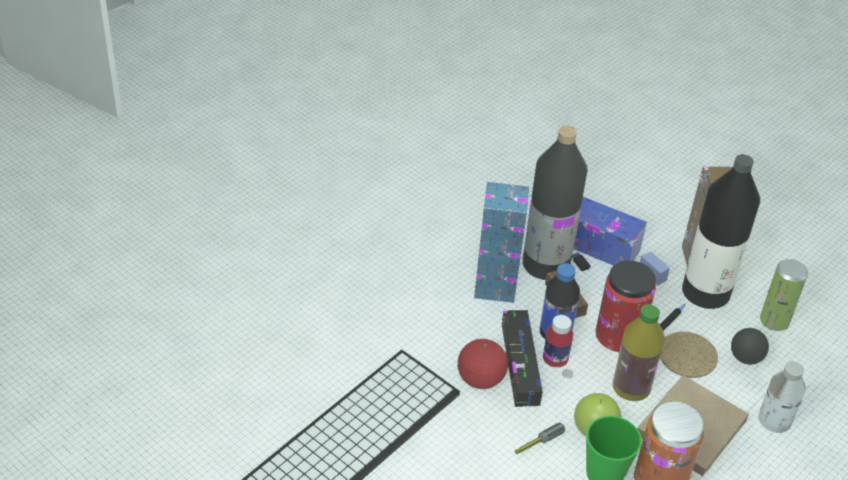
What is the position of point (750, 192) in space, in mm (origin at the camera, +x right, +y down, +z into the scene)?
(536, -78, 2135)

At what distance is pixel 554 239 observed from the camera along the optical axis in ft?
7.419

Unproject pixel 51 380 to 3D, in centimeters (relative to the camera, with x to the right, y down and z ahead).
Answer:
(-60.7, 22.9, 211.8)

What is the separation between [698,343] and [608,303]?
20.0 cm

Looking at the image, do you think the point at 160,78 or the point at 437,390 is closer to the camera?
the point at 437,390

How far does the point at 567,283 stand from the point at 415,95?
71.3 centimetres

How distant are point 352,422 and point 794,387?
0.699m

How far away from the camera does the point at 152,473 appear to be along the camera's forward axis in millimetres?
1999

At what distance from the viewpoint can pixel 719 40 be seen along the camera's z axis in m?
2.888

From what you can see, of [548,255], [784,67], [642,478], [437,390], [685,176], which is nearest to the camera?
[642,478]

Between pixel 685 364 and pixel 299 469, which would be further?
pixel 685 364

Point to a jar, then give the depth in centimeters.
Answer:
(623, 300), 212.6 centimeters

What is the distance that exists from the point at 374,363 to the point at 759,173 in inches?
35.83

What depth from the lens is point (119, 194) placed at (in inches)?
96.08

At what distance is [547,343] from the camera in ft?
7.100

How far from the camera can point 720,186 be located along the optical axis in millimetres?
2147

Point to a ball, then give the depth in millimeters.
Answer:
[749,346], 2171 millimeters

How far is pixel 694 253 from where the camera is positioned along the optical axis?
2.254 m

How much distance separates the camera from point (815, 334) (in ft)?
7.451
